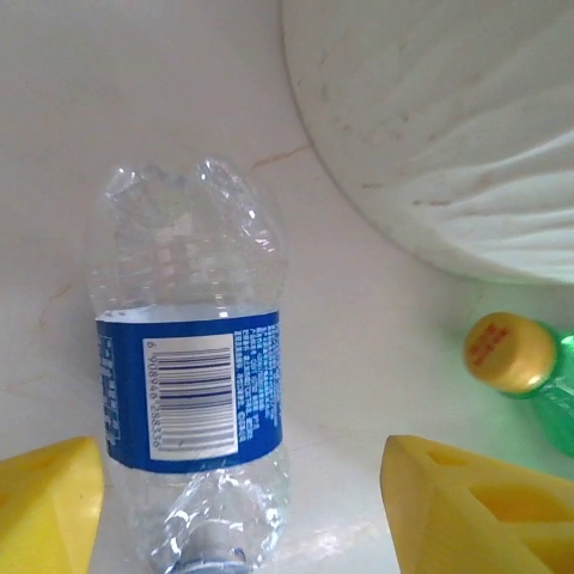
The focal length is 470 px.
Given the green bottle at <561, 371> and the blue-labelled bottle at <187, 254>, which one is farther from the end-effector's fingertips?
(a) the blue-labelled bottle
(b) the green bottle
-> (b)
The blue label is fixed in place; which horizontal direction should the green bottle at <561, 371> be shifted to reach it?
(a) left
(b) right
-> (a)
